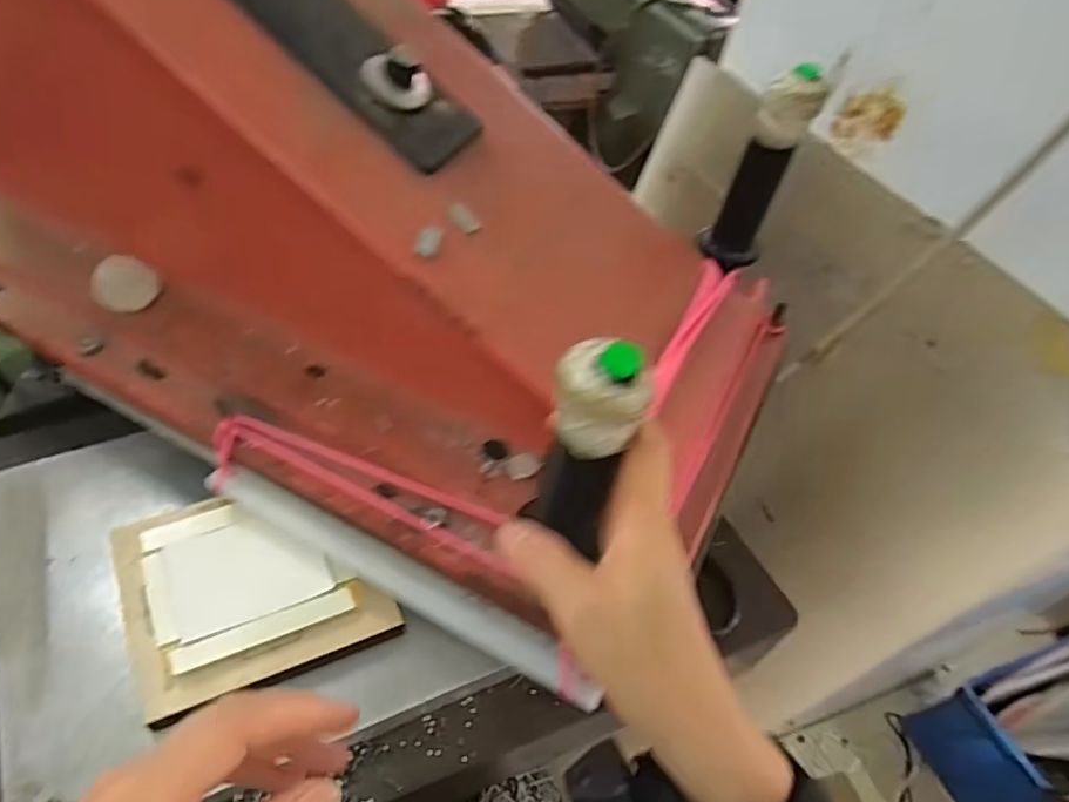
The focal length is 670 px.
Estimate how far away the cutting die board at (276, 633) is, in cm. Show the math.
Edges: (142, 712), (400, 609)
Actual size ≈ 20.1 cm
Size in the image = √((400 - 142)² + (712 - 609)²) = 278 px
Distance = focal length · actual size / size in the image = 670 · 20.1 / 278 = 48.4 cm
